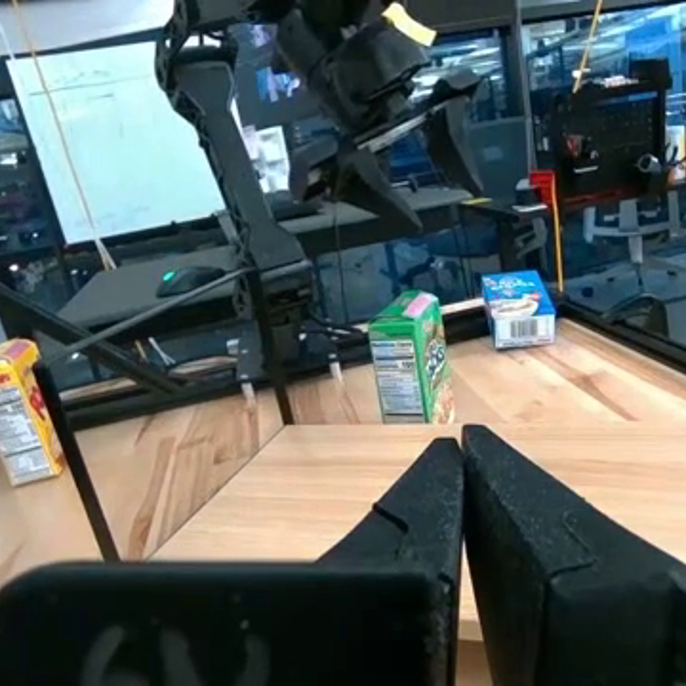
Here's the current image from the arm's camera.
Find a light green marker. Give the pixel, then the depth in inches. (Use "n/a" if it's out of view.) n/a
Ignore everything else; how wide is the blue box @ (517, 311)? No need to be exact. (Use "n/a" if it's out of view.) My estimate is 3 inches.
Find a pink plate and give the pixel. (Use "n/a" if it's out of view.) n/a
